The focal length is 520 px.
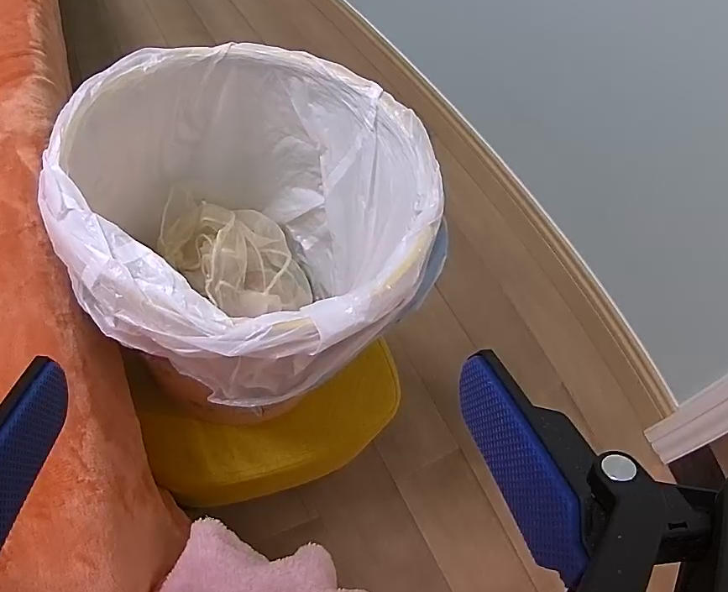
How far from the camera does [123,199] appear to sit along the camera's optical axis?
37.5 centimetres

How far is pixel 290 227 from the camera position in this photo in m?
0.50

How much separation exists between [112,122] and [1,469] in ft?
1.06

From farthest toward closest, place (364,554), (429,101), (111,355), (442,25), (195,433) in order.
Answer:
(429,101) > (442,25) > (364,554) > (195,433) > (111,355)

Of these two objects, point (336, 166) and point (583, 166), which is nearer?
point (336, 166)

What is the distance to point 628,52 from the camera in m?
0.68

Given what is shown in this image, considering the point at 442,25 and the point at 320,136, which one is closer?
the point at 320,136

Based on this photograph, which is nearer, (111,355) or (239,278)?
(111,355)

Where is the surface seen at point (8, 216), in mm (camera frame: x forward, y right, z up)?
(281, -231, 47)

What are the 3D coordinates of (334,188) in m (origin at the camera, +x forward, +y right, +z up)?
(0.425, -0.024, 0.089)

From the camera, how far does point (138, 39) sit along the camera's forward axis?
1.14 m

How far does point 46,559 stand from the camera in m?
0.19

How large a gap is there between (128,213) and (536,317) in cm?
76.0

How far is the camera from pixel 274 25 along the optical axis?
1.26 meters

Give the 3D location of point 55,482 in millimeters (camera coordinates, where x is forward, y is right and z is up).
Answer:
(213, -145, -98)

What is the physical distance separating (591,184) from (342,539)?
0.70 metres

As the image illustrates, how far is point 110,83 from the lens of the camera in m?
0.31

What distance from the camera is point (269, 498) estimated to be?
683 mm

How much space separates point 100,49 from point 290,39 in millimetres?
506

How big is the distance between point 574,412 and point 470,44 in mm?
734

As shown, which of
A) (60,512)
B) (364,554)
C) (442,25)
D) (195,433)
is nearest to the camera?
(60,512)

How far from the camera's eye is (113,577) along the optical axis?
0.21m

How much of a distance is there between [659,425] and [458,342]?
42.9 centimetres
